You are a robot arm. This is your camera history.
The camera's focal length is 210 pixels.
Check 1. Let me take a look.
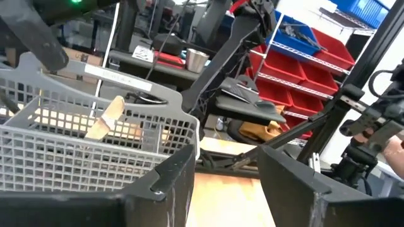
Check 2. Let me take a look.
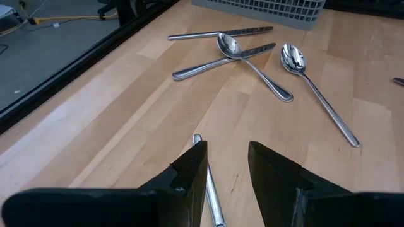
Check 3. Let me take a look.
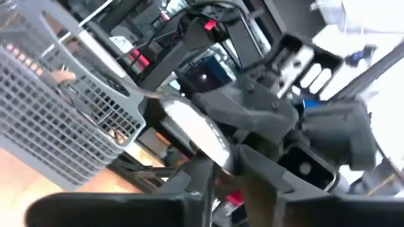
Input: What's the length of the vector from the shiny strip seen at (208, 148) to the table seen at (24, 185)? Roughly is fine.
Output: Roughly 36 centimetres.
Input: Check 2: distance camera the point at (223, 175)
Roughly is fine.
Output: The depth is 23 centimetres.
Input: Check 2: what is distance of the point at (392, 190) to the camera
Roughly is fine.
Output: Approximately 21 centimetres.
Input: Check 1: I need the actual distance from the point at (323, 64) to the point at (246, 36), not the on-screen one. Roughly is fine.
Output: Estimated: 220 centimetres.
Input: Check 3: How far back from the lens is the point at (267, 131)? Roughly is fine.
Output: Somewhere near 14 centimetres.
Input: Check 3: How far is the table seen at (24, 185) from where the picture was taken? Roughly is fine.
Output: The table seen at (24, 185) sits about 31 centimetres away.
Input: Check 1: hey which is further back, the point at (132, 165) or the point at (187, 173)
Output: The point at (132, 165) is further.
